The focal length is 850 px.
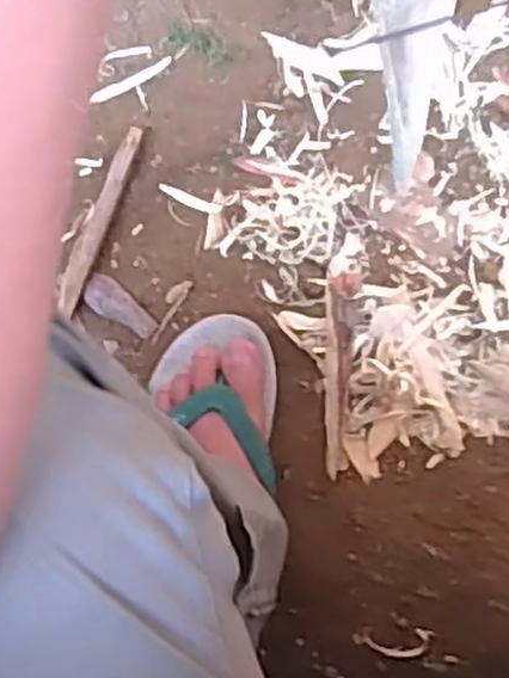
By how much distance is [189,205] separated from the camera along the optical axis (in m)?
0.69

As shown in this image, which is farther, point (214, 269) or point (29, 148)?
point (214, 269)

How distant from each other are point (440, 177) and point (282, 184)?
0.12 metres

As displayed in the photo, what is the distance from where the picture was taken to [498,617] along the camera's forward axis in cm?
66.3

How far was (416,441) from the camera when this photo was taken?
65.9 centimetres

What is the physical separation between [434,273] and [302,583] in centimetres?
25.6

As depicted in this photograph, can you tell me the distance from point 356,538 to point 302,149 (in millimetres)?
301

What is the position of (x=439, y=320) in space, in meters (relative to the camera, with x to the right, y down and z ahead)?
(0.131, -0.015, 0.644)

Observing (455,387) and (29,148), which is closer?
(29,148)

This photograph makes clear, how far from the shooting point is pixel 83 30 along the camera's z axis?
0.18 metres

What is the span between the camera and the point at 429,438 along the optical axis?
25.78 inches

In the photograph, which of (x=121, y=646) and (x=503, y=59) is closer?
(x=121, y=646)

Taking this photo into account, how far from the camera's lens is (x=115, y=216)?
0.69m

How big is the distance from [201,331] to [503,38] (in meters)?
0.31

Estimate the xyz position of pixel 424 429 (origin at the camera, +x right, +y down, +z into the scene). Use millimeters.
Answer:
(122, 64, 655)

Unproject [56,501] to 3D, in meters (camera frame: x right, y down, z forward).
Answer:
(-0.058, 0.047, 0.245)

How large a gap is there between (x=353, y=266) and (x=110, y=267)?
0.20 metres

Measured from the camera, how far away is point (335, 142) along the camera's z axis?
66.2cm

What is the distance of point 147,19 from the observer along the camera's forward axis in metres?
0.69

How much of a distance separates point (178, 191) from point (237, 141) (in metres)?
0.06

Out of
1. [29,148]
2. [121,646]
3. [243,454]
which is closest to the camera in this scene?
[29,148]

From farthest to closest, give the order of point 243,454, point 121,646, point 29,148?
1. point 243,454
2. point 121,646
3. point 29,148

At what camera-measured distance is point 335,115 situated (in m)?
0.66
